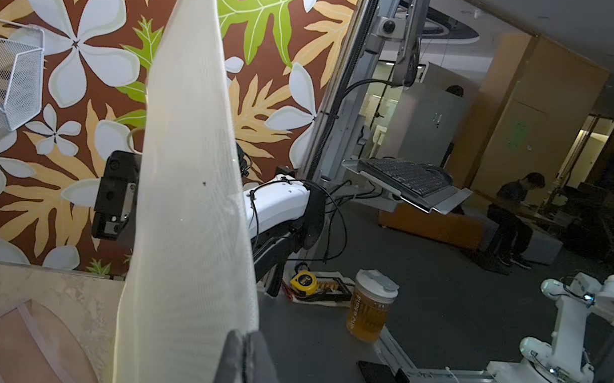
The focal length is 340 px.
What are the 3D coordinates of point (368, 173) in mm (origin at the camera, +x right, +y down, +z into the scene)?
(109, -35, 675)

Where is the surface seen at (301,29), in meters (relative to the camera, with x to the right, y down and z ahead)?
(-0.015, -0.313, 0.679)

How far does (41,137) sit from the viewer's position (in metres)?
0.560

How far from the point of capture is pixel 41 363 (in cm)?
42.8

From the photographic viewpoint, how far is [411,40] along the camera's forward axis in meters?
0.676

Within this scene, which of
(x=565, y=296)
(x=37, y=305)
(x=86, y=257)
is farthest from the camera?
(x=565, y=296)

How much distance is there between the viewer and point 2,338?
0.426 meters

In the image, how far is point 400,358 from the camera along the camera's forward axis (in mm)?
838

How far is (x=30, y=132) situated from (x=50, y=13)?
0.692ft

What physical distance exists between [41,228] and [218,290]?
2.414ft

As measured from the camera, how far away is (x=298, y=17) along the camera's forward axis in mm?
668

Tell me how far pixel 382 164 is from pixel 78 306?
632 mm

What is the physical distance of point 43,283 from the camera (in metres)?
0.562

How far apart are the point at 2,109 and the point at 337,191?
0.669m

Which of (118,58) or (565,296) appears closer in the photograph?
(118,58)

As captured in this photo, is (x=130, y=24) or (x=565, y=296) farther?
(x=565, y=296)

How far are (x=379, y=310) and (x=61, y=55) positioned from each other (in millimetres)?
808

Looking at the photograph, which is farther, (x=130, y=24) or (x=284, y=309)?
(x=284, y=309)

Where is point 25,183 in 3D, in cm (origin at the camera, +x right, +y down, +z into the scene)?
(-55.8, -1.1, 57.9)

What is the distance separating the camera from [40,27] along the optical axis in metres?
0.495

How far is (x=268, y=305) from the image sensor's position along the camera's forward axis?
80.2 cm

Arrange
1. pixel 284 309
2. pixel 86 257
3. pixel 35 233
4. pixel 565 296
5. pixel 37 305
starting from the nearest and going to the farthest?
pixel 37 305, pixel 35 233, pixel 86 257, pixel 284 309, pixel 565 296
